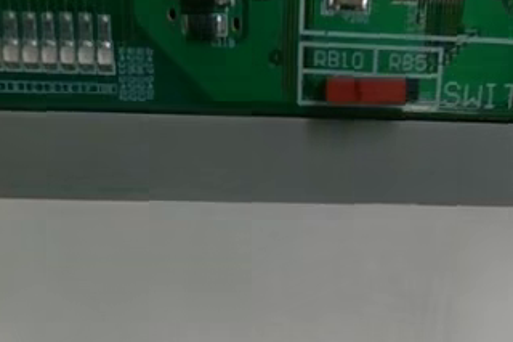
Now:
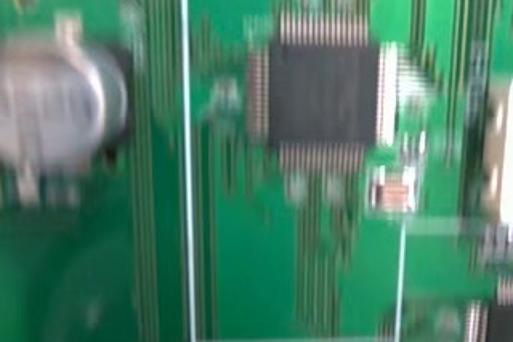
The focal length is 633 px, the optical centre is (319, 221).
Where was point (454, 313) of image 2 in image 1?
out of view
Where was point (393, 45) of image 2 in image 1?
out of view
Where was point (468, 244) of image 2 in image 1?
out of view
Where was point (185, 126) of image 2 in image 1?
out of view
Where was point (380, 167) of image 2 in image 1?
out of view
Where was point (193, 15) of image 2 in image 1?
out of view
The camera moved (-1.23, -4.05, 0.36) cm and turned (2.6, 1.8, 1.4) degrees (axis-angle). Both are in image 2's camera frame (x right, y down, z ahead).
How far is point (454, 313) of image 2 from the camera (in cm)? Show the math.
In image 1: out of view, so can't triangulate
Depth by eye ≈ 6.4 cm
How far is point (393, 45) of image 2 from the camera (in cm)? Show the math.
In image 1: out of view, so can't triangulate
Depth by eye ≈ 5.7 cm
